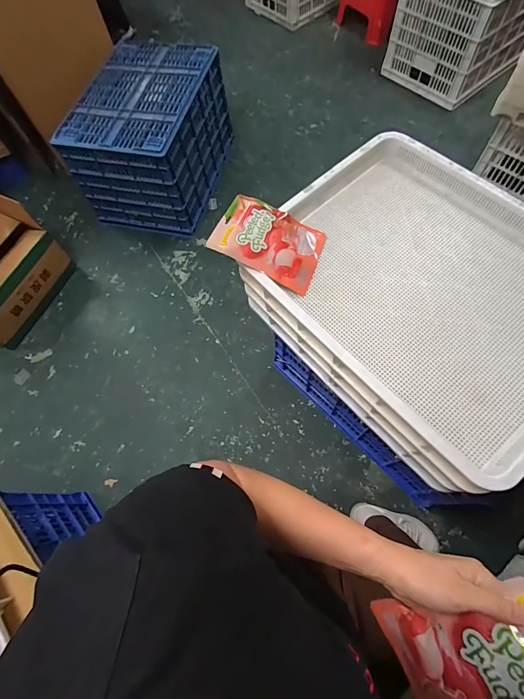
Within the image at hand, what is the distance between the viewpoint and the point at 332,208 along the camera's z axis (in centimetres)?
77.6

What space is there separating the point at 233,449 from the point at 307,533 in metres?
0.831

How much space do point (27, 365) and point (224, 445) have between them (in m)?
0.854

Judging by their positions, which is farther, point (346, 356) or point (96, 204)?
point (96, 204)

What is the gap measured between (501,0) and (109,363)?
6.954ft

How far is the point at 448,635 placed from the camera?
349 mm

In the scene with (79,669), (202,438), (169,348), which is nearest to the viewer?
(79,669)

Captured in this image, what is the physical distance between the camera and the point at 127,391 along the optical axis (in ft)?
4.295

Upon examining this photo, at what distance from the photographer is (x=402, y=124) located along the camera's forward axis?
1.802 m

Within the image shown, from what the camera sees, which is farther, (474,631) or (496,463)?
(496,463)

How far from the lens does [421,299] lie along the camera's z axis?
71.6 cm

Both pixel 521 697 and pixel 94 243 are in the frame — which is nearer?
pixel 521 697

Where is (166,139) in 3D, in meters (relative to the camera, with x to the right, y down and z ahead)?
(-0.339, -0.745, 1.244)

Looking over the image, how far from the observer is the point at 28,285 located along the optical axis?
1.367 m

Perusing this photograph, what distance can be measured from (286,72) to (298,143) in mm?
612

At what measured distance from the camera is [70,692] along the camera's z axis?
143 millimetres

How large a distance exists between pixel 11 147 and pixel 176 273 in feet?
3.237

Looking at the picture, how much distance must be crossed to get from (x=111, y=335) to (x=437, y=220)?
119.9 cm

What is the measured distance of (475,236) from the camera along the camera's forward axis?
2.386 ft

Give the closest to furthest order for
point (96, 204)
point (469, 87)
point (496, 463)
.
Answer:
point (496, 463)
point (96, 204)
point (469, 87)

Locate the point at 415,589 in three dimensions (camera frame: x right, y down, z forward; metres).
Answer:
(0.151, 0.236, 0.345)

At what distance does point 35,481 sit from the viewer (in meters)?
1.206

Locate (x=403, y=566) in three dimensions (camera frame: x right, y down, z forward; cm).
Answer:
(14.4, 22.1, 35.7)
